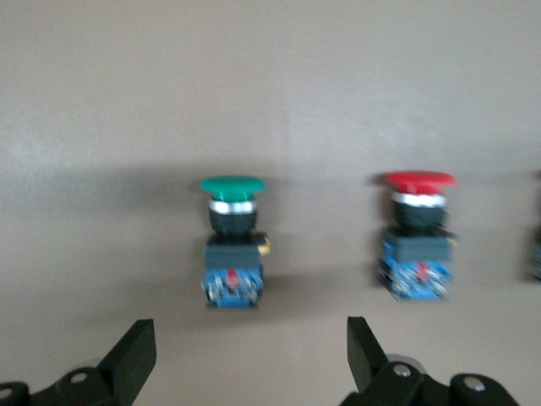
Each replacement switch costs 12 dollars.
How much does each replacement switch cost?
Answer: Each replacement switch costs 12 dollars.
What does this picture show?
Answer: It shows push-button switches with coloured caps on a plain pale surface, with dark gripper fingers at the bottom edge.
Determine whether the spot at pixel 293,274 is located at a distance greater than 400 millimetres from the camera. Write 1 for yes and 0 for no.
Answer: 0
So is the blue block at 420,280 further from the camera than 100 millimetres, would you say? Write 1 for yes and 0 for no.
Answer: 1
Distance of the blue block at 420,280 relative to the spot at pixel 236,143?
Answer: Approx. 142 millimetres.
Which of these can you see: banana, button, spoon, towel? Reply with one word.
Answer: Button
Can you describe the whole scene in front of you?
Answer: Two push-button switches, one with a green cap and one with a red cap, are on a plain beige-grey surface, each with a black collar and a blue base. Part of another dark and blue object shows at the right edge. Two black gripper fingers reach in from the bottom corners, and the image is slightly blurry.
